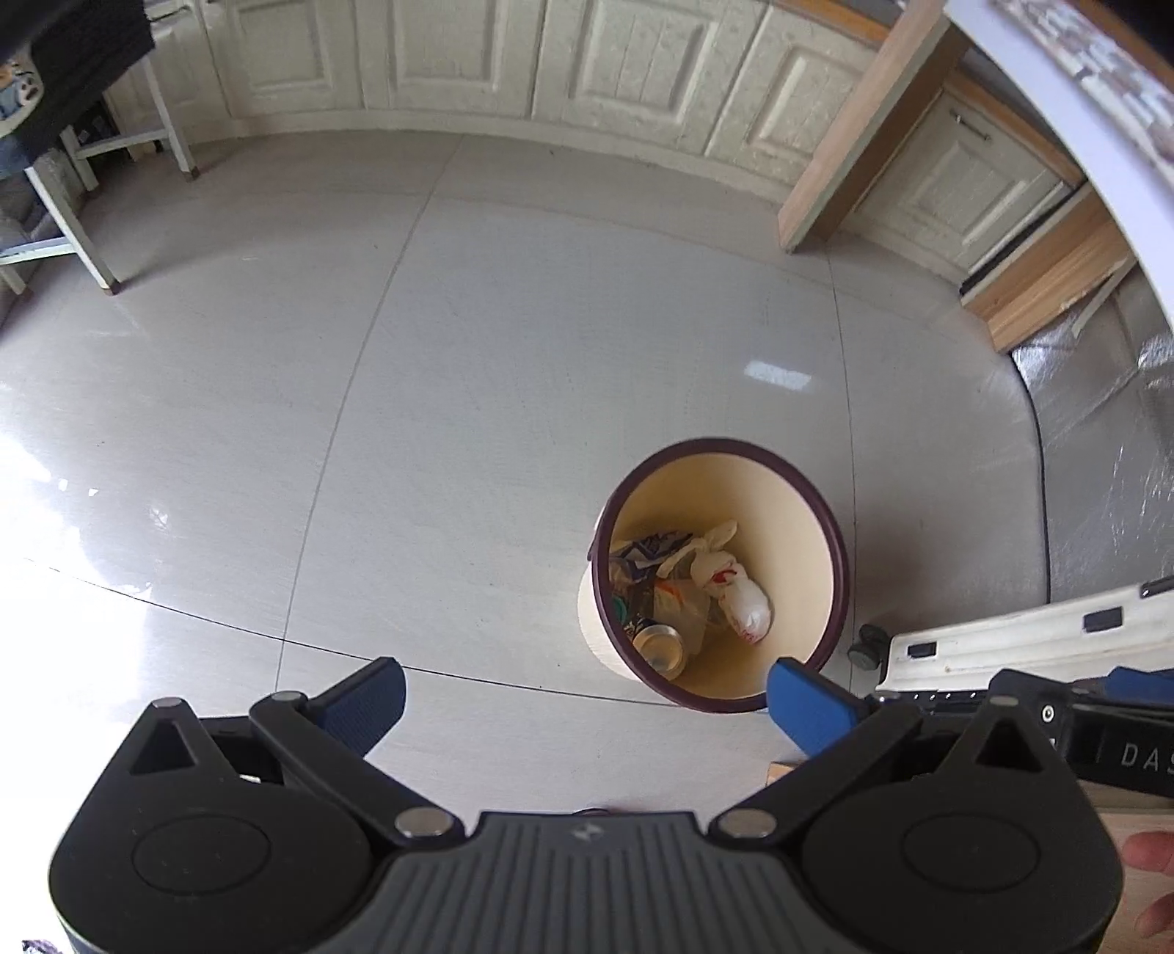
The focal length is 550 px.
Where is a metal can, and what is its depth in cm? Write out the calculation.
Location: (660, 646)
Edge pixels: (635, 620), (683, 668)
Span in the image = √((683 - 635)² + (668 - 620)²) = 68 px
Physical span ≈ 7.6 cm
Distance from the camera = focal length · physical span / span in the image = 550 · 7.6 / 68 = 61.5 cm
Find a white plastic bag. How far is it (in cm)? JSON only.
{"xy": [745, 601], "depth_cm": 59.1}
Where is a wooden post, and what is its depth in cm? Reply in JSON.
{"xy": [866, 124], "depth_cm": 60.3}
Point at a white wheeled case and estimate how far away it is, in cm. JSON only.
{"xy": [1028, 638], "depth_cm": 42.1}
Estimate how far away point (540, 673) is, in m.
0.663
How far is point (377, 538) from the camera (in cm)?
67.0
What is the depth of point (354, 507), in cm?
67.5
